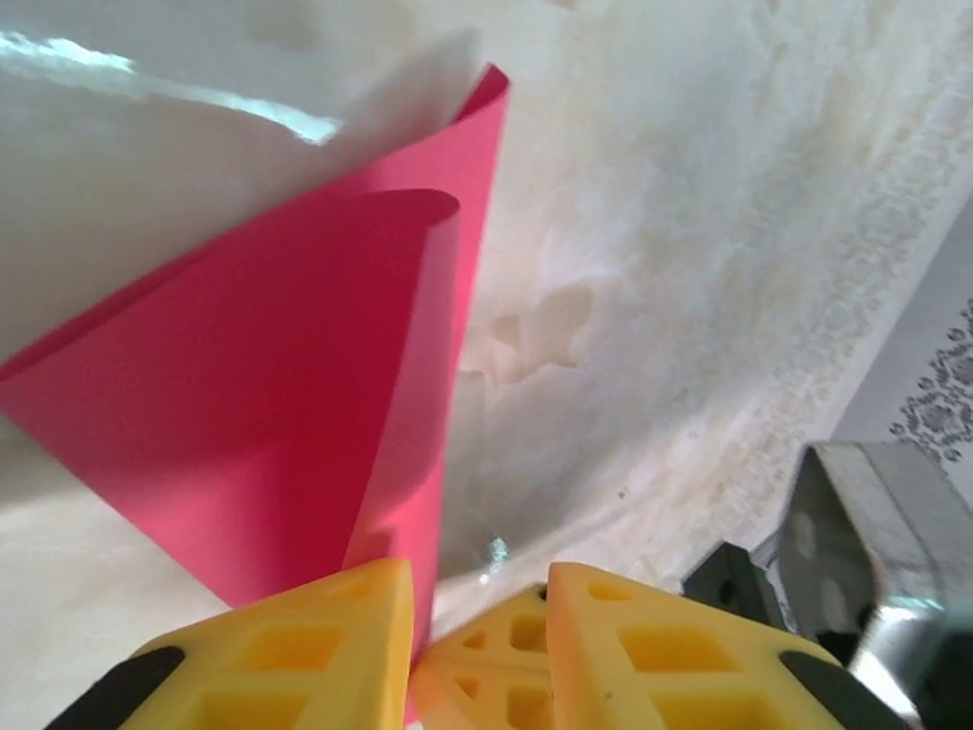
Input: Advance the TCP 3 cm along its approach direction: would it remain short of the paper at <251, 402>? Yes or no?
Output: No
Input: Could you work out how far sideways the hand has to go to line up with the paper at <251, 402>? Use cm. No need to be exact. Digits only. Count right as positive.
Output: -4
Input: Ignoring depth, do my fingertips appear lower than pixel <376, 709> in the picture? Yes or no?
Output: No
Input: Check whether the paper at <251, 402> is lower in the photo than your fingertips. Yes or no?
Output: No
